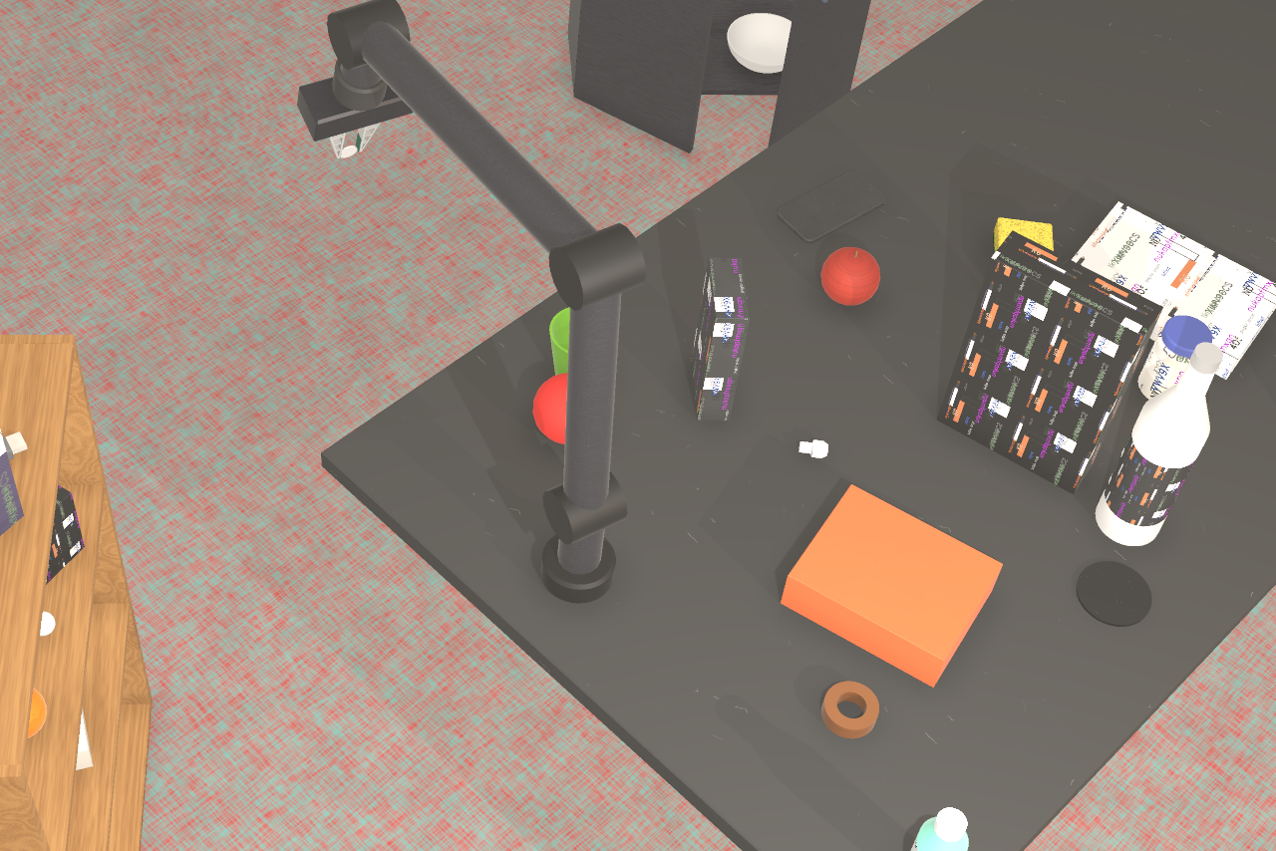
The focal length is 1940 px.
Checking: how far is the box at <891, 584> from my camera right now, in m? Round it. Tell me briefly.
Estimated at 2.1 meters.
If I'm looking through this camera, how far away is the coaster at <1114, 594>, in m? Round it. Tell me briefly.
2.2 meters or so.
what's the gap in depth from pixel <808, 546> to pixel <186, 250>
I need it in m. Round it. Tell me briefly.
by 1.5 meters
